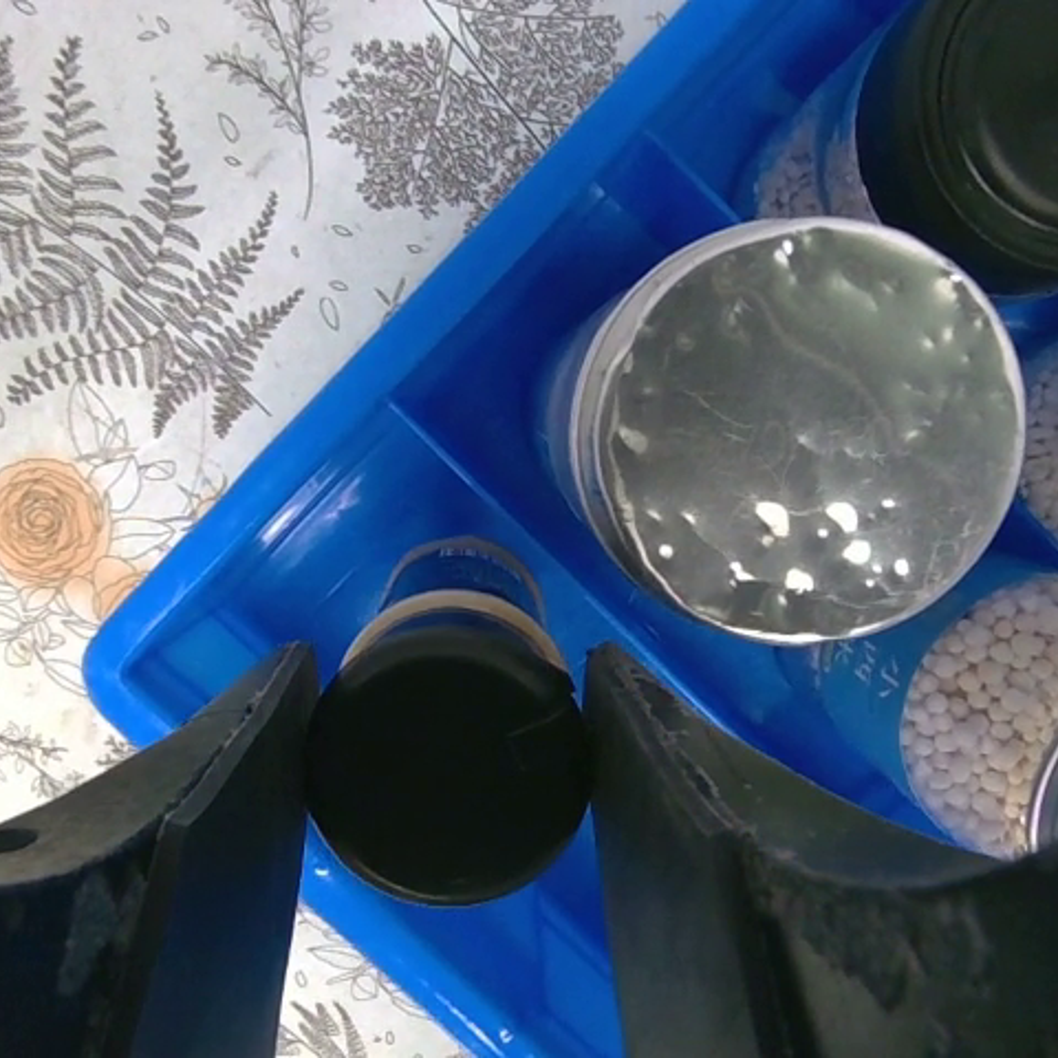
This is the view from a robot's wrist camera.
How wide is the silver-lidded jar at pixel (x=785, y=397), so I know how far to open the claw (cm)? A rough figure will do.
6 centimeters
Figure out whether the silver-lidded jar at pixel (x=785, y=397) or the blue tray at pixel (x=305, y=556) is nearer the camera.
the silver-lidded jar
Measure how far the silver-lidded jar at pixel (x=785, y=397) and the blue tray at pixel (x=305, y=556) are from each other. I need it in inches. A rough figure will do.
7 inches
